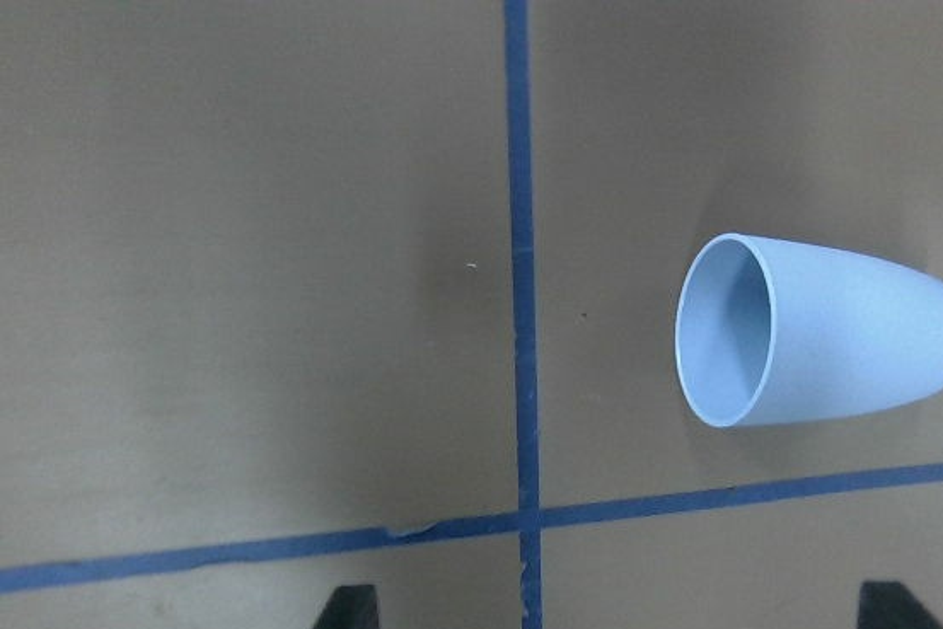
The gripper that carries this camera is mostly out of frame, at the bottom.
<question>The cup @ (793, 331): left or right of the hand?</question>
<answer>Right, judging by the image.</answer>
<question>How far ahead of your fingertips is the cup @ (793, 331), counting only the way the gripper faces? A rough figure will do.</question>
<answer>Still 0.15 metres.</answer>
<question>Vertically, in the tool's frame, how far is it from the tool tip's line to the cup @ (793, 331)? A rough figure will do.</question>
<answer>It's 0.04 metres up.</answer>
